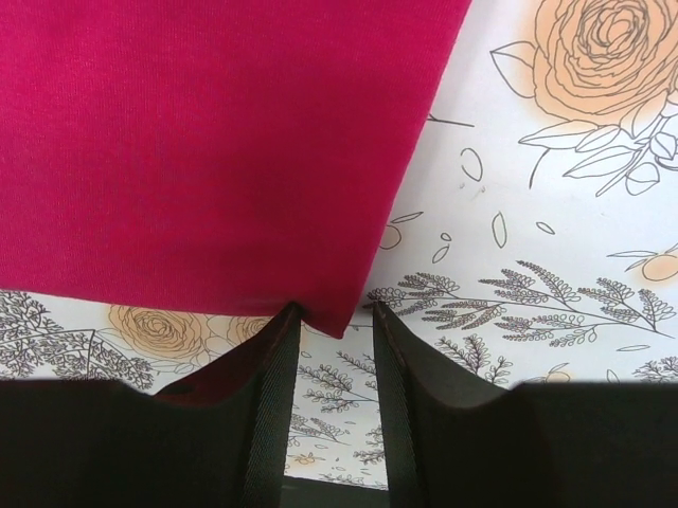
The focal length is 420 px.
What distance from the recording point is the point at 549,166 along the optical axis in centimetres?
11.5

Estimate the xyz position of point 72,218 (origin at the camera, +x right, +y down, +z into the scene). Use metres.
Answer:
(-0.077, -0.012, 0.119)

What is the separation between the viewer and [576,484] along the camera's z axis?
29 mm

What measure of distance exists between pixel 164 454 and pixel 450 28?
9.8 cm

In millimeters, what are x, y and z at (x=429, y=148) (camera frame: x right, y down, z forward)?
(25, -30, 114)

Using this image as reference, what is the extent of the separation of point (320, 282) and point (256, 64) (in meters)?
0.068

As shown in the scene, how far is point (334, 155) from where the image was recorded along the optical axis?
11.0 centimetres

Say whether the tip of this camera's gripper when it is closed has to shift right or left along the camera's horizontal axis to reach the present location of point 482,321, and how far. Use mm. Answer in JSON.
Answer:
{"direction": "right", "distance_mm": 53}

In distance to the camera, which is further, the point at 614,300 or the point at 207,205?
the point at 614,300

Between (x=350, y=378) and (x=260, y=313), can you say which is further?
(x=350, y=378)

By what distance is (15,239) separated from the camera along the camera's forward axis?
0.122m

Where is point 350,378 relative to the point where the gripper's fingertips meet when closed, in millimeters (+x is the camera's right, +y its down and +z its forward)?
(6, 31, 26)

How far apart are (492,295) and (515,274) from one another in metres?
0.011

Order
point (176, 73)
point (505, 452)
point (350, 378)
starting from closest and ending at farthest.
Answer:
point (505, 452), point (176, 73), point (350, 378)

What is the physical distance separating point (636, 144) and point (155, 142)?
4.98 inches

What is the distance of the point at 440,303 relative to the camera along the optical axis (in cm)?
14.7

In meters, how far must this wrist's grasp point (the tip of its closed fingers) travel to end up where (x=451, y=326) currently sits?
0.043

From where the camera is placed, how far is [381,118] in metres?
0.104

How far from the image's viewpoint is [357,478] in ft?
0.748

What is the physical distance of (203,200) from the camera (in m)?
0.118

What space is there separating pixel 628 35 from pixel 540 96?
2.1 centimetres

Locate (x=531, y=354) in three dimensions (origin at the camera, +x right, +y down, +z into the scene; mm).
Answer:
(74, 37, 160)

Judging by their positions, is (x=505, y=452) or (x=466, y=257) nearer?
(x=505, y=452)

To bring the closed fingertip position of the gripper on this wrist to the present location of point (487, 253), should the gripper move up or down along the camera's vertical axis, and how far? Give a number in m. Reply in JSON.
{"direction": "up", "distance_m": 0.021}

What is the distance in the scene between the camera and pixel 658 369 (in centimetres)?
16.0

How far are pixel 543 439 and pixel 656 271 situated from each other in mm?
134

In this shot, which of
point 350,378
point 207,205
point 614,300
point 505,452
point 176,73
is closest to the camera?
point 505,452
